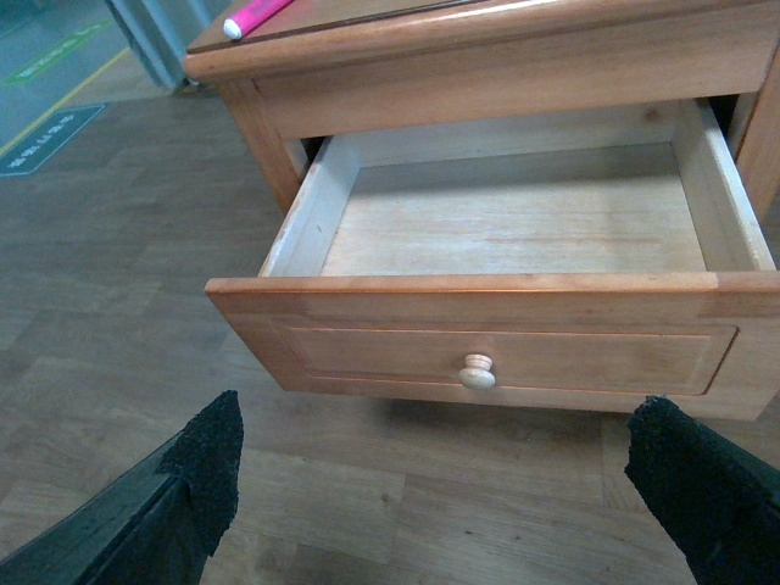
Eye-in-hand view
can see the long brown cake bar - Nope
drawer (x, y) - (488, 284)
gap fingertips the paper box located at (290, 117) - Not in view
